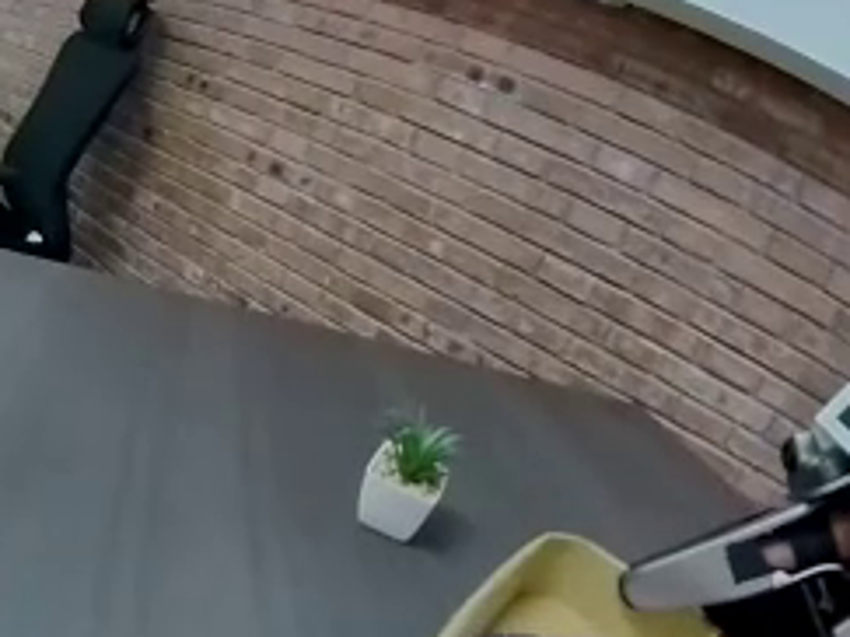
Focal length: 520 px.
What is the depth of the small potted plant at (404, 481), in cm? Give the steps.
Actual size ~ 8.0 cm
Edges: (381, 528), (432, 425)
Size in pixels = sqrt((432 - 381)**2 + (528 - 425)**2) = 115 px
Distance = focal length * actual size / size in pixels = 520 * 8.0 / 115 = 36.2 cm
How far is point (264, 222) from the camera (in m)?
1.194
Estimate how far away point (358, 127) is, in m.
1.076
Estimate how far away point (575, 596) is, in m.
0.274
